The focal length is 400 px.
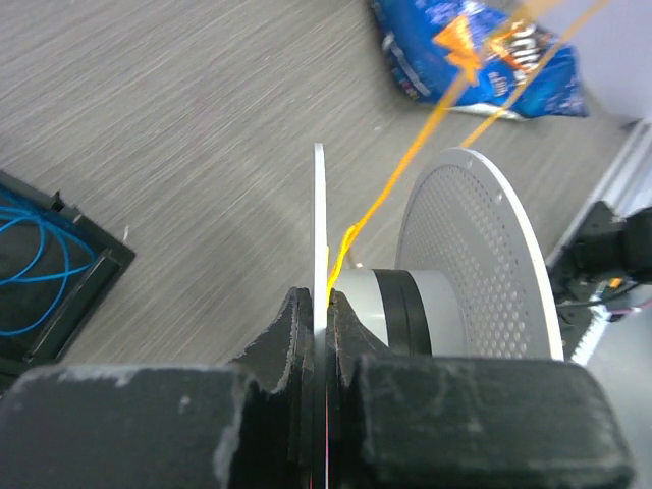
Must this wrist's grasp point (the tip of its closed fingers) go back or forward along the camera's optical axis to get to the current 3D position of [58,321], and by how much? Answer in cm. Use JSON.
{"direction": "forward", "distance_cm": 15.8}

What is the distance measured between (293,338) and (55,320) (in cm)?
29.4

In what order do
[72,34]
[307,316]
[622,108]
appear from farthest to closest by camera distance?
[622,108] > [72,34] > [307,316]

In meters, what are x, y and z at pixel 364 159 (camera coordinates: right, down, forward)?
(0.044, -0.104, 0.478)

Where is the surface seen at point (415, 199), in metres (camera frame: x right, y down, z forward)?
(0.049, -0.027, 0.224)

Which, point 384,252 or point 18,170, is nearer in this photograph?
point 18,170

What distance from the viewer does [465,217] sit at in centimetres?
16.1

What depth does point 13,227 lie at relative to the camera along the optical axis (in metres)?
0.344

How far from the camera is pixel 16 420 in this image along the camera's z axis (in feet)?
0.103

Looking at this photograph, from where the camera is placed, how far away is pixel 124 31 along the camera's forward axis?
1.345 feet

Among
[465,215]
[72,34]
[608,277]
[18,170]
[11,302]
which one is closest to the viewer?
[465,215]

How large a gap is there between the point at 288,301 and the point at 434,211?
100 millimetres

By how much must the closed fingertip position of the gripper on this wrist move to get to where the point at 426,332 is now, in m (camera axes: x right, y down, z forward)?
(0.044, 0.017, 0.013)

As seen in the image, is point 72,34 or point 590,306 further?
point 590,306

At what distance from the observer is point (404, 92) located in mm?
518

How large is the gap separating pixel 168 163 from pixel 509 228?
0.358 meters

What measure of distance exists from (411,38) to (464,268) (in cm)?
42.0

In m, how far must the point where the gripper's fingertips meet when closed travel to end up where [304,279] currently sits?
0.278

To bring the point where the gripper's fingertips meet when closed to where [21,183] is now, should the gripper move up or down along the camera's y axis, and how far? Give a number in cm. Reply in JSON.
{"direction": "up", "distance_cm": 6.4}

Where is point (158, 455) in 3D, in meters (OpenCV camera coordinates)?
(-0.013, 0.016, 0.030)

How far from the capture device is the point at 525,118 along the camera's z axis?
56.3 cm

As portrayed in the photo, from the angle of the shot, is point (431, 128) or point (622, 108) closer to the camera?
point (431, 128)

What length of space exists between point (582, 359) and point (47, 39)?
724 millimetres

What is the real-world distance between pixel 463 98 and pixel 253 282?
0.356m

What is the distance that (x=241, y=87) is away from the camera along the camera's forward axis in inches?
17.42

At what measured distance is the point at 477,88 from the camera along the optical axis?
0.531 meters

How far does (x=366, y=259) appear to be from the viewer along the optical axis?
0.455m
